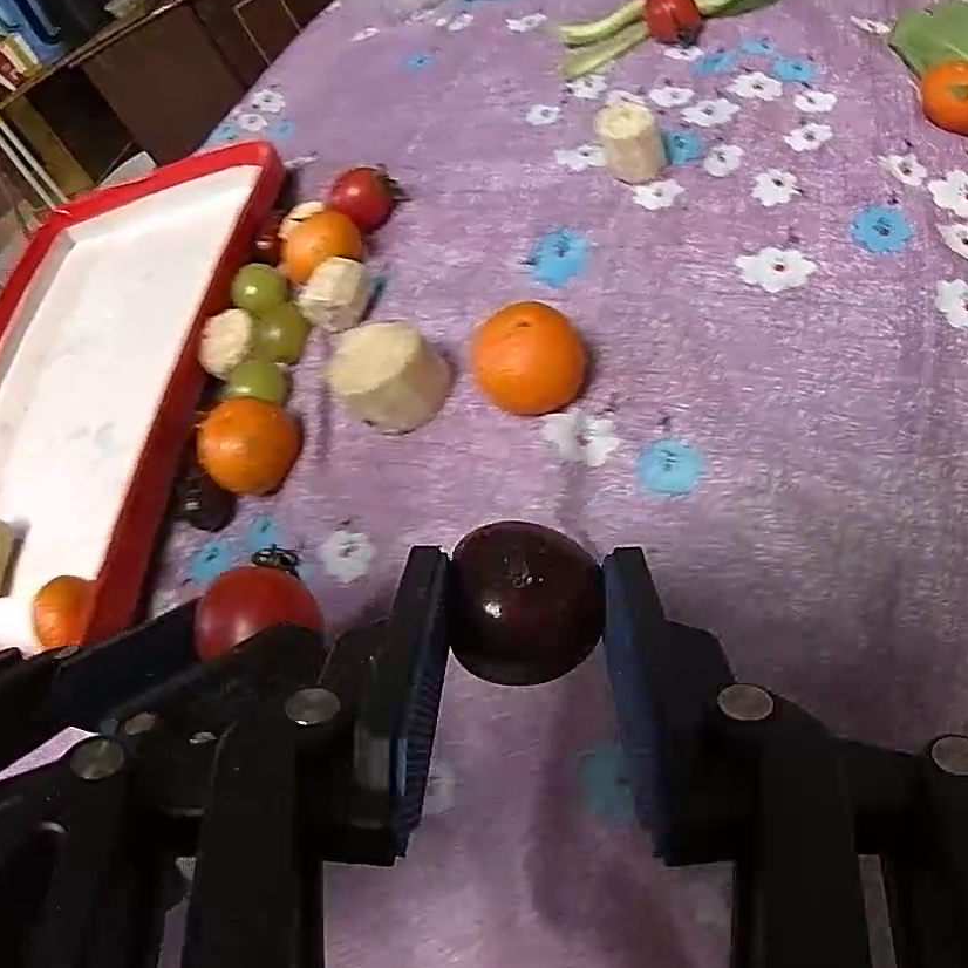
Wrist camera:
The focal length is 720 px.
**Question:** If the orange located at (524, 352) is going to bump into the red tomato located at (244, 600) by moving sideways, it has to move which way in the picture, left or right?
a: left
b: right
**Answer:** a

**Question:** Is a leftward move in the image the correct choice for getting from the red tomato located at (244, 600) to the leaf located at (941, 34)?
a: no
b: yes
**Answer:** a

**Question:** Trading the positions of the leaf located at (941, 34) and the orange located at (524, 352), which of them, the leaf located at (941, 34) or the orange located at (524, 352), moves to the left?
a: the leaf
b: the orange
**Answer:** a

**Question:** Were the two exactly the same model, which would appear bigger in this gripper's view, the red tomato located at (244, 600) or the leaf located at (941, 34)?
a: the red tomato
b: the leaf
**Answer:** a

